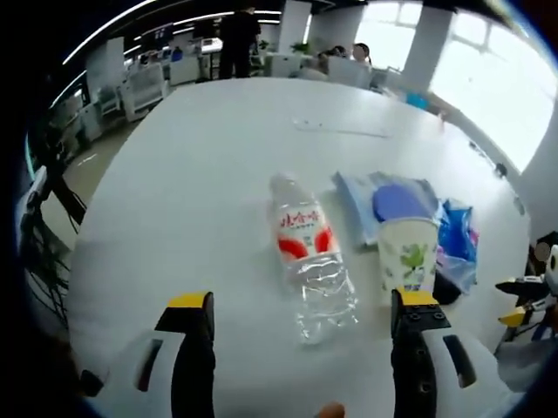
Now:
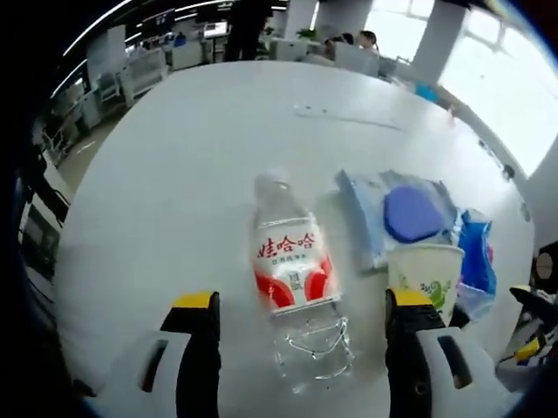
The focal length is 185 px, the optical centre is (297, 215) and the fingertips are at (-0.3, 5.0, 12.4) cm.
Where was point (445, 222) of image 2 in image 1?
[430, 212]
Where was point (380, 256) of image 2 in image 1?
[371, 237]
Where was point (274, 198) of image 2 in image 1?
[286, 190]
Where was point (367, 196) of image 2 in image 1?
[358, 193]
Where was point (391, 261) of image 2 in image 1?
[379, 238]
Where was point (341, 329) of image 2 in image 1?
[343, 290]
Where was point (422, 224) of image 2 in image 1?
[407, 213]
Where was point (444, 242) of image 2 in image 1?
[421, 217]
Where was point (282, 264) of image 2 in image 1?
[298, 230]
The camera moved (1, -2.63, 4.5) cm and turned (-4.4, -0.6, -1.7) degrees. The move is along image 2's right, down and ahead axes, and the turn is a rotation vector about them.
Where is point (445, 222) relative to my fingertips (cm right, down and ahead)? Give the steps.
Match in image 1: (430, 212)
Lens distortion: too large to triangulate
Depth by eye ≈ 21.0 cm
Right of the camera ≈ 22.1 cm
Down from the camera ≈ 1.1 cm
From the fingertips = (right, down, depth) - fingertips = (22.1, 1.1, 21.0) - (-0.3, 5.0, 12.4) = (22.4, -3.9, 8.6) cm
Is that point where the fingertips would close? no
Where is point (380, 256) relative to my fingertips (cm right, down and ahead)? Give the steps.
Match in image 1: (371, 237)
Lens distortion: small
Without the rotation = (371, 237) rotated by (4.4, 0.6, 1.7) degrees = (372, 225)
Shift in y = 225 - 256 = -31 px
Pixels from centre = 225 - 215 = 10 px
Depth = (focal length * move down - pixels from centre * move ahead) / shift = (185 * (-2.63) - 10 * 4.5) / (-31) = (-486.55 - 45) / (-31) = -531.55 / (-31) = 17.1 cm
Right of the camera ≈ 8.5 cm
Down from the camera ≈ 4.2 cm
From the fingertips = (right, down, depth) - fingertips = (8.5, 4.2, 17.1) - (-0.3, 5.0, 12.4) = (8.8, -0.8, 4.7) cm
Is that point where the fingertips would close? no
